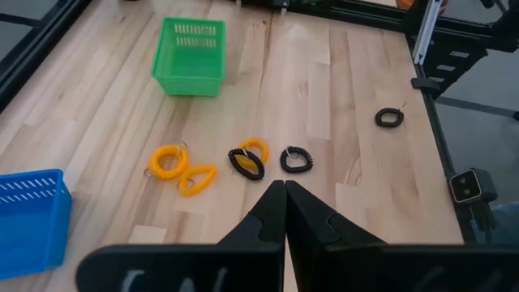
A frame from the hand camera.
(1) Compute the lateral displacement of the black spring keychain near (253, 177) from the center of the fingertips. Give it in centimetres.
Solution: left by 2.3
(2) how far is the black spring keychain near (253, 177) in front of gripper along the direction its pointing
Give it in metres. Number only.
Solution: 0.257
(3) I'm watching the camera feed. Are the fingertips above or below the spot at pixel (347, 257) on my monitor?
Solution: above
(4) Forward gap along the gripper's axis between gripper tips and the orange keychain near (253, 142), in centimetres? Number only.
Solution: 30.6
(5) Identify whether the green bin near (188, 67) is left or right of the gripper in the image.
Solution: left
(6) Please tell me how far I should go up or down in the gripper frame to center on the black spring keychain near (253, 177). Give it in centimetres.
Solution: down by 11.8
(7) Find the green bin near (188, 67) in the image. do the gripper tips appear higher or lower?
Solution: lower
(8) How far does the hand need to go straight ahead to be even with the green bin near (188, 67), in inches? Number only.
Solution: 16.5
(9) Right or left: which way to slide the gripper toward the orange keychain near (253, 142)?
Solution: left
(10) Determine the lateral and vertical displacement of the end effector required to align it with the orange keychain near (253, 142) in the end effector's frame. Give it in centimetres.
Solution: left by 2.5, then down by 8.0
